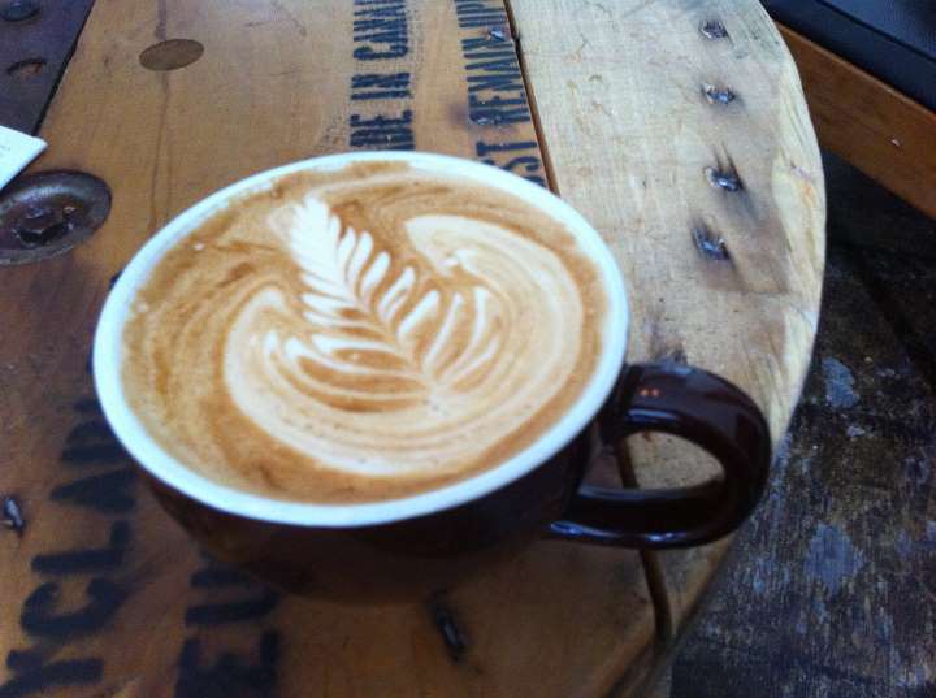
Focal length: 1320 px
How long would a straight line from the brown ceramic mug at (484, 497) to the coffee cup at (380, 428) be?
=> 3.4 cm.
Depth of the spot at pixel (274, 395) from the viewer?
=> 27.0 cm.
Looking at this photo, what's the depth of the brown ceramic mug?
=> 24.0 cm.
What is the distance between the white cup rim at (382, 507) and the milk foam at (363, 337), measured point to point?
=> 5.8 cm.
